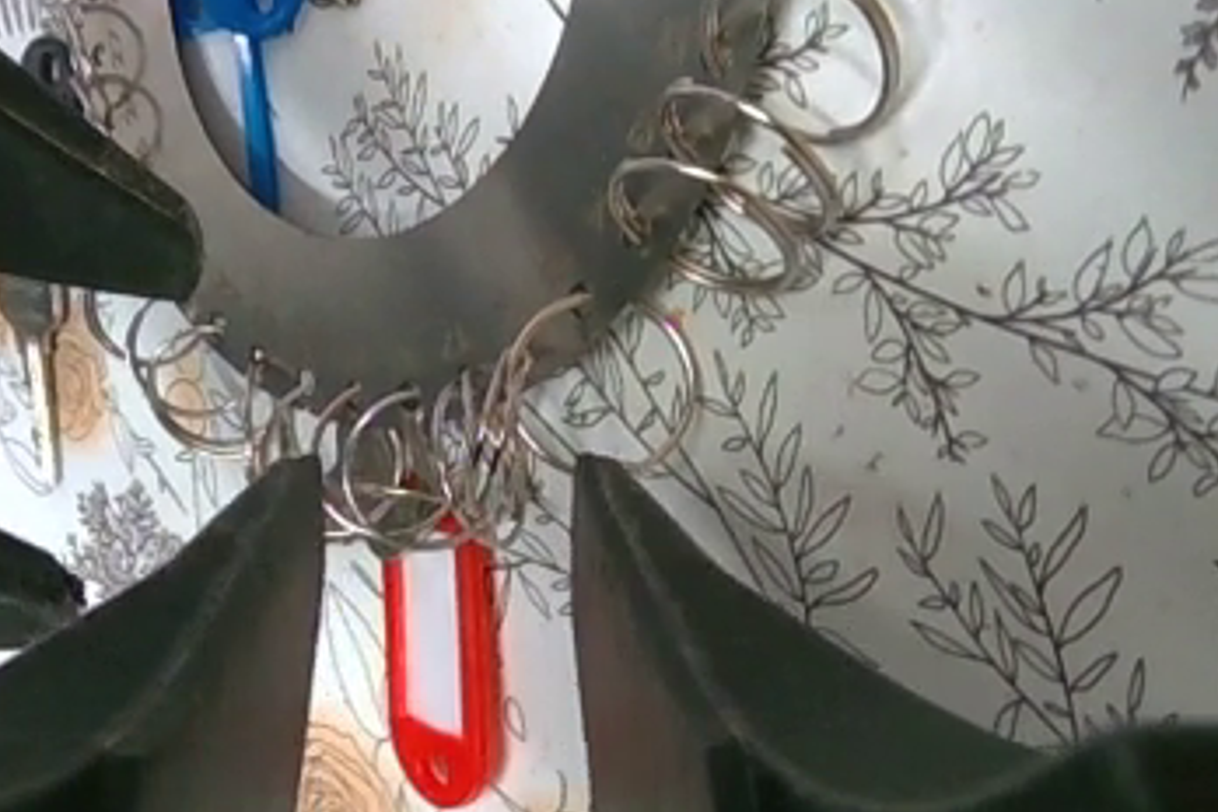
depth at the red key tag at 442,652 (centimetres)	20.5
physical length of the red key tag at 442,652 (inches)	1.5
